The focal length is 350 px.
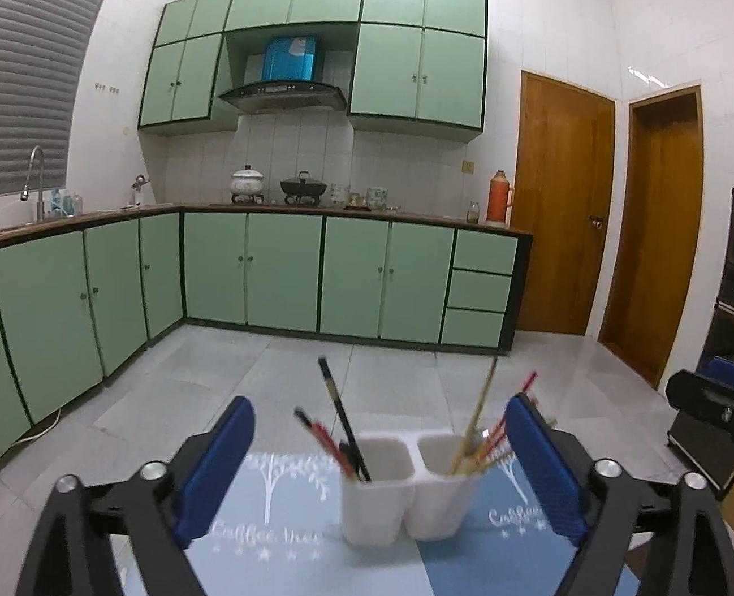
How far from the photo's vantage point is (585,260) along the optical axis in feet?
7.847

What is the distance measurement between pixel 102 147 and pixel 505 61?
2.881 meters

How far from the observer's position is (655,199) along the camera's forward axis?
190.6cm

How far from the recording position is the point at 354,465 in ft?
1.042

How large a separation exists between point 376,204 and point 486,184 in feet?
2.951

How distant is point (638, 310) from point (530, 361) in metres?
1.121

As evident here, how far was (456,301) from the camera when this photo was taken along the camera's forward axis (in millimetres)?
1980

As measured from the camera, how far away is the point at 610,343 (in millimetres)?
2348

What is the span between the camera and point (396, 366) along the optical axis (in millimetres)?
1871

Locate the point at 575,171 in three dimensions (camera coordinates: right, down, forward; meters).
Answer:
(1.602, -0.986, 2.203)

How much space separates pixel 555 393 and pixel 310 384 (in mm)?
1305

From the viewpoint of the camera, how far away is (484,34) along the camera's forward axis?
1589 mm

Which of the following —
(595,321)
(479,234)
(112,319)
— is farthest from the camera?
(595,321)

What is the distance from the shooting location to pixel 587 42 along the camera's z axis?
185.3 centimetres

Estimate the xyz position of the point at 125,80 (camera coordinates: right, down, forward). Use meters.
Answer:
(-1.666, -1.482, 1.578)

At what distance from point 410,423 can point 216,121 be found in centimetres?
218.3

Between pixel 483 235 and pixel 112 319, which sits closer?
pixel 112 319

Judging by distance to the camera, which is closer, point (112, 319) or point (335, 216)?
point (112, 319)

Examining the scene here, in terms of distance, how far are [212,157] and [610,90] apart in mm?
3294

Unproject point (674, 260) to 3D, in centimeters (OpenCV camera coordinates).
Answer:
(214.2, -27.2, 170.1)

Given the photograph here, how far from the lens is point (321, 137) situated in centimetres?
227.2

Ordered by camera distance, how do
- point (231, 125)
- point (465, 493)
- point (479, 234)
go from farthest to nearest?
1. point (231, 125)
2. point (479, 234)
3. point (465, 493)

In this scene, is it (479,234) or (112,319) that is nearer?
(112,319)
